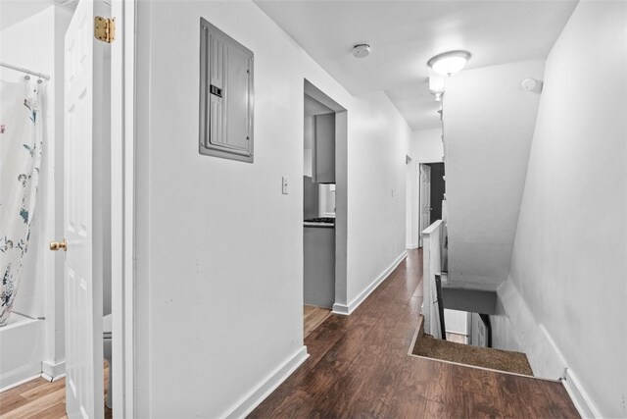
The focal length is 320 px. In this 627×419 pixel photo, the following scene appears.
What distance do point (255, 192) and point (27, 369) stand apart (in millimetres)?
1963

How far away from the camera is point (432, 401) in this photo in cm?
184

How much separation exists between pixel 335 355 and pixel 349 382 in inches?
14.3

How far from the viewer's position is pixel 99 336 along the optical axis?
127 centimetres

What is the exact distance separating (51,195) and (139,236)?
5.16ft

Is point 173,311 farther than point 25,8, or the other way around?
point 25,8

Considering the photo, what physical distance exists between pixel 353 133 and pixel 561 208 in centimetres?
192

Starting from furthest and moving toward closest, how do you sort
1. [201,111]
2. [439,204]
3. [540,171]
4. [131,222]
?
1. [439,204]
2. [540,171]
3. [201,111]
4. [131,222]

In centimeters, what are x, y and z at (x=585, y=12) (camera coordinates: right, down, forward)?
(145, -105, 172)

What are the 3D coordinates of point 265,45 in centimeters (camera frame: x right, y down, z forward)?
(-29, -97, 191)

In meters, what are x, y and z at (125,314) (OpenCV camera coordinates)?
(-0.70, 0.39, 1.21)

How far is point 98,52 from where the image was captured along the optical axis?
4.15 feet

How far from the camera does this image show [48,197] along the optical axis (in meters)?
2.28

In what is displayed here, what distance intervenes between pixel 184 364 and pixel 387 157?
4.04 metres

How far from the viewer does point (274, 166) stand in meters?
2.03

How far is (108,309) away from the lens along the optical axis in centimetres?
230

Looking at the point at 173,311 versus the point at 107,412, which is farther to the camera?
the point at 107,412

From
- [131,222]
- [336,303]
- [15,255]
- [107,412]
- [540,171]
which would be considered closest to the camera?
[131,222]

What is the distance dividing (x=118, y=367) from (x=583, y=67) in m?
2.70

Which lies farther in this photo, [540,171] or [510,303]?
[510,303]

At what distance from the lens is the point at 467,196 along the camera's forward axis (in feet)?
11.4

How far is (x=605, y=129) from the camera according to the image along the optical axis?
5.02 ft

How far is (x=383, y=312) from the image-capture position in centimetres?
330
